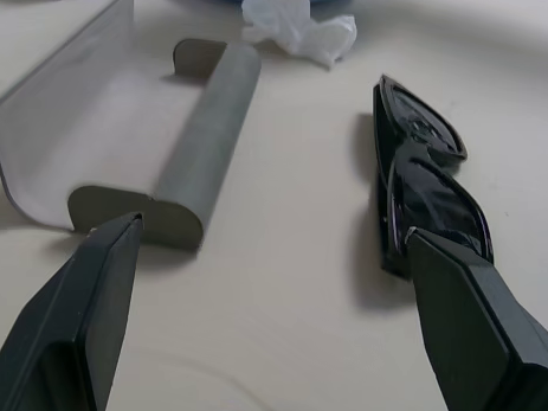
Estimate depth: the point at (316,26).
about 0.340 meters
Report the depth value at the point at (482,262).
about 0.105 meters
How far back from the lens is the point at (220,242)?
about 0.208 meters
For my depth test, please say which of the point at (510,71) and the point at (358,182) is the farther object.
the point at (510,71)
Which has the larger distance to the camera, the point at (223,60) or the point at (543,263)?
the point at (223,60)
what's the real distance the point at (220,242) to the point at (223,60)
about 0.125 meters
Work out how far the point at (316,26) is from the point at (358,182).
about 0.149 meters
